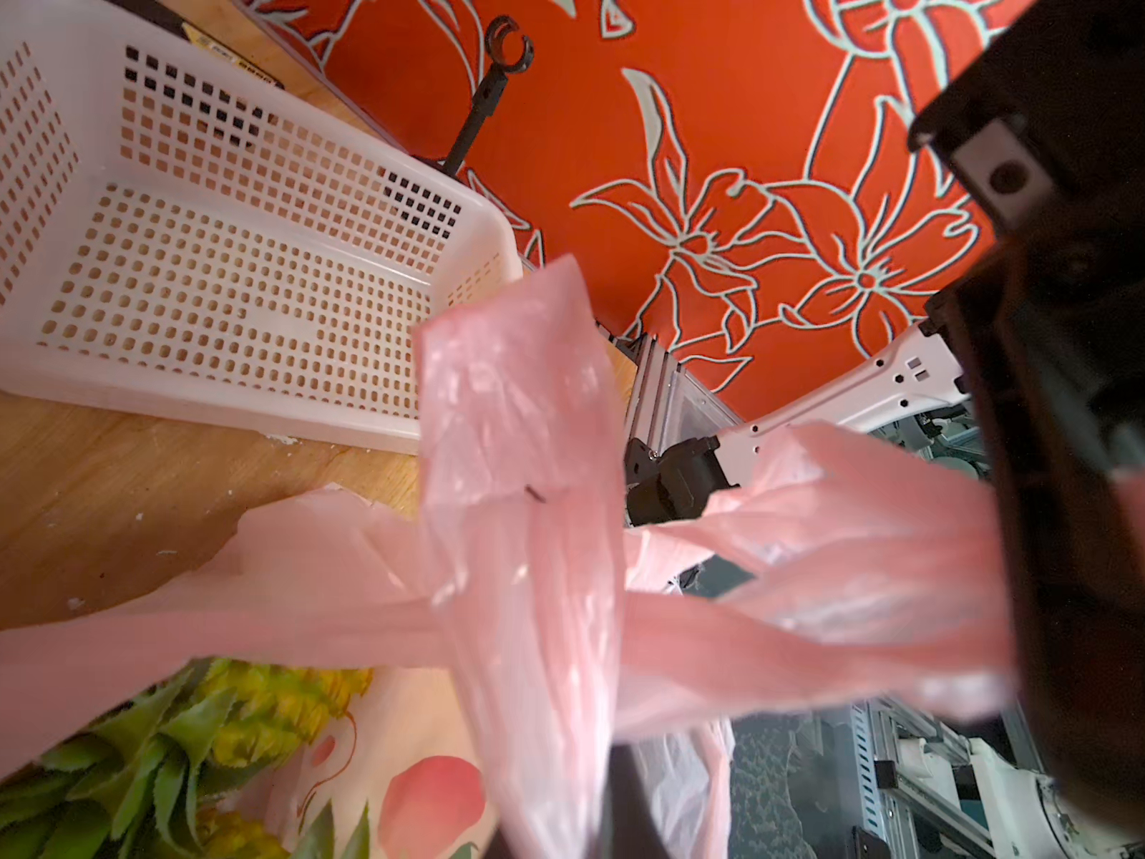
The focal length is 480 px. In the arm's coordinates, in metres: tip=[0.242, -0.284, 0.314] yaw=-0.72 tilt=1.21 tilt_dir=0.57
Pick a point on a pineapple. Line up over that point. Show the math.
Pineapple: at (119, 794)
Going straight down, the gripper lands at: (288, 766)
Offset right in the image ≈ -0.073 m
Offset up in the image ≈ -0.014 m
Image right, in the arm's axes = (cos(yaw), sin(yaw)) = (cos(-0.72), sin(-0.72)) = (0.752, -0.659)
Image up, in the arm's axes = (-sin(yaw), cos(yaw)) = (0.659, 0.752)
Move = offset right × image right + offset up × image up = -0.073 × (0.752, -0.659) + (-0.014) × (0.659, 0.752) = (-0.064, 0.038) m
New position = tip + move = (0.242, -0.284) + (-0.064, 0.038) = (0.178, -0.246) m
Length of the move = √((-0.064)² + 0.038²) = 0.074 m
Lined up before moving (within 0.02 m)? 0.074 ≥ 0.02, so no
